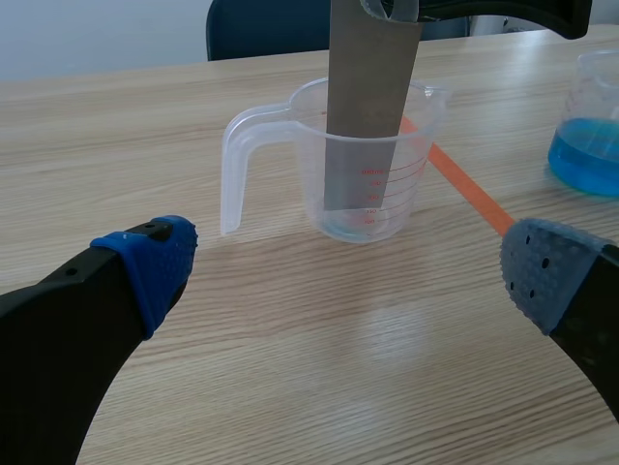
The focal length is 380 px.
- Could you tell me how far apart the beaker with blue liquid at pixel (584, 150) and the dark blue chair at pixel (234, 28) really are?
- 55.4 centimetres or so.
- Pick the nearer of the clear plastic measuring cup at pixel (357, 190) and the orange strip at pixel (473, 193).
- the clear plastic measuring cup
